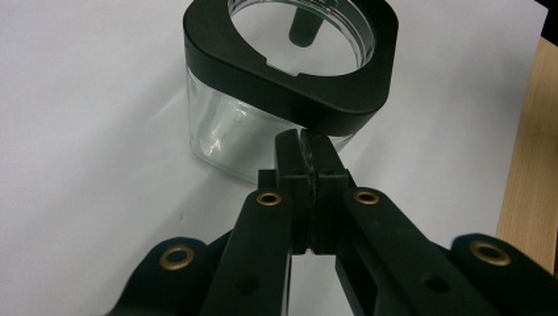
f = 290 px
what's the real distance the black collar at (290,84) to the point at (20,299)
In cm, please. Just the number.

13.5

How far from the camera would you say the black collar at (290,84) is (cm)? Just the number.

9.0

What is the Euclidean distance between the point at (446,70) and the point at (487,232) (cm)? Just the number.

14.9

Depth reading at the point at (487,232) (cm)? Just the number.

19.0

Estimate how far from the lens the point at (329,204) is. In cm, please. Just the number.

8.2

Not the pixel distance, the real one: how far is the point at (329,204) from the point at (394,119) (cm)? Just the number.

15.6

